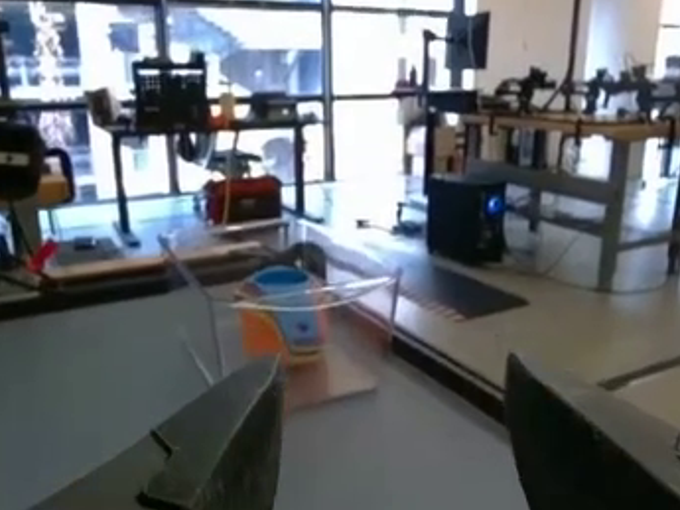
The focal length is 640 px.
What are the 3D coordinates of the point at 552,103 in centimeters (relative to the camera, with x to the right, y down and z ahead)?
(133.7, -94.8, 404.9)

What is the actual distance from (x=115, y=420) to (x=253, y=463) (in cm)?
48.1

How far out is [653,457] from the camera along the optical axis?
67 millimetres

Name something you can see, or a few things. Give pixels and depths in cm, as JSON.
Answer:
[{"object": "basket", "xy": [284, 302], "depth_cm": 50.8}]

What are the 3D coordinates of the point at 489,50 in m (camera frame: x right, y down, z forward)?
(1.142, -1.553, 4.937)

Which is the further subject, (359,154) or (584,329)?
(359,154)

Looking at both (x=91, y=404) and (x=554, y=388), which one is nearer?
(x=554, y=388)

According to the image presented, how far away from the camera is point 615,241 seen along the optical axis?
3.646m

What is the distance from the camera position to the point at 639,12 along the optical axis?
476.8 cm

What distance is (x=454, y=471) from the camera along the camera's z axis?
1.373 feet

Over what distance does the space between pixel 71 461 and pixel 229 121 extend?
3.845 metres

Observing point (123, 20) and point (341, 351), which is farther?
point (123, 20)

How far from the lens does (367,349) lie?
0.565 meters

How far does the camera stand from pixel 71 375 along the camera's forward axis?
0.600 metres

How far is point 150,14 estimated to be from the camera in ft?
15.207

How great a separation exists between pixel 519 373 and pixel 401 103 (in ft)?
17.213

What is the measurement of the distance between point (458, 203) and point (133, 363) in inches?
139.04

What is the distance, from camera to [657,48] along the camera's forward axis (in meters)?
4.862
